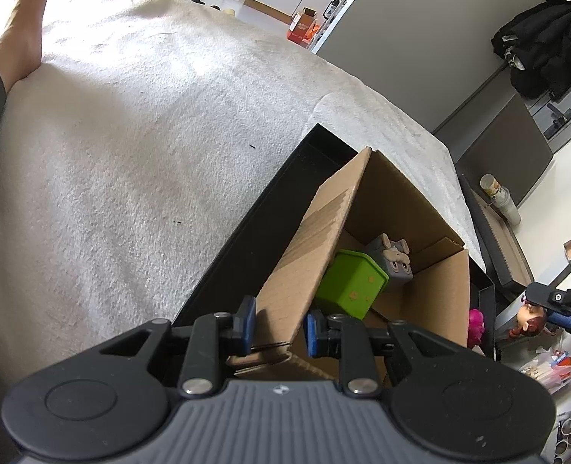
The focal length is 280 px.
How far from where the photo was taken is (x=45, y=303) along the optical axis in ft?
0.45

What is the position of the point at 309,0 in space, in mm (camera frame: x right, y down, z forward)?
(228, -2090, 1911)

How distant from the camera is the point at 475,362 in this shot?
0.06 m

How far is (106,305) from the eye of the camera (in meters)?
0.16

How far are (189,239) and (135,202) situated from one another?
0.188 feet

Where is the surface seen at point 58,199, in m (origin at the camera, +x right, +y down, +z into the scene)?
(-0.185, -0.028, 0.175)

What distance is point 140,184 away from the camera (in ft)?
0.72

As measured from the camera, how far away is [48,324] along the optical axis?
0.13 metres

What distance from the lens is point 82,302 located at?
0.505ft

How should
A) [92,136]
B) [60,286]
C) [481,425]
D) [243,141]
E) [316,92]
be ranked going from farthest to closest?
[316,92], [243,141], [92,136], [60,286], [481,425]

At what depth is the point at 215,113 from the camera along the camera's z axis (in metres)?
0.31

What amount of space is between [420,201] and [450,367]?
0.610 ft

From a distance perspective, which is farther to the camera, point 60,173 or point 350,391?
point 60,173

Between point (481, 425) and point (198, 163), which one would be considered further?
point (198, 163)

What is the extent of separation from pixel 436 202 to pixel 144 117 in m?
0.49

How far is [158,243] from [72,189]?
0.09 metres

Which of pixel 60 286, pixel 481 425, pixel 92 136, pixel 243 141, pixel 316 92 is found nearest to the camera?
pixel 481 425

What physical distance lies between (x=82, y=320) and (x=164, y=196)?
0.408 ft

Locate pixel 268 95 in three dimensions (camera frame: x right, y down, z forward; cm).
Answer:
(-2.4, -19.7, 37.5)

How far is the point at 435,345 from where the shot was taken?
8.1 cm

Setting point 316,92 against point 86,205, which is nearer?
point 86,205

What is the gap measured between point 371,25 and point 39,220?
1473 mm

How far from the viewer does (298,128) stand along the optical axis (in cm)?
36.9
